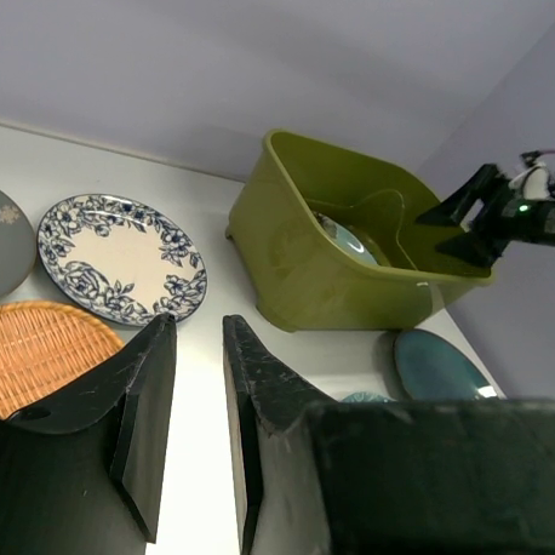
Determine whether the olive-green plastic bin near (310, 285) is narrower than 6.3 inches.
A) Yes
B) No
B
How far back from the lens is the orange woven plate near (19, 352)?
A) 34.2 inches
B) 17.4 inches
C) 8.8 inches
B
